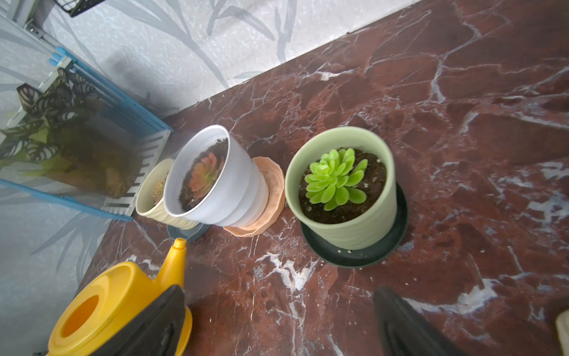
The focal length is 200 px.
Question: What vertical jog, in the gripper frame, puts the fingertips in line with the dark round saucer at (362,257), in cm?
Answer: 9.1 cm down

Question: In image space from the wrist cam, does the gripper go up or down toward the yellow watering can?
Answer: down

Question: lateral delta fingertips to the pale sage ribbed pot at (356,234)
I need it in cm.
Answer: 7.0 cm right

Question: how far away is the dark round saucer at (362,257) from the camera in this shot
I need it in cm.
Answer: 23.1 cm

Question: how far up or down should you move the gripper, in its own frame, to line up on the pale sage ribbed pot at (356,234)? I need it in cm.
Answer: 3.5 cm down

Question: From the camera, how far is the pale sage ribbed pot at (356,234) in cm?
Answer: 18.1 cm

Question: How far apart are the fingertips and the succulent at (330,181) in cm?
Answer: 12.3 cm

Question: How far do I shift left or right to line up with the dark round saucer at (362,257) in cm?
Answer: 9.7 cm right

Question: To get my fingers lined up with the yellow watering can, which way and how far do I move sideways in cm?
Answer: 16.4 cm left

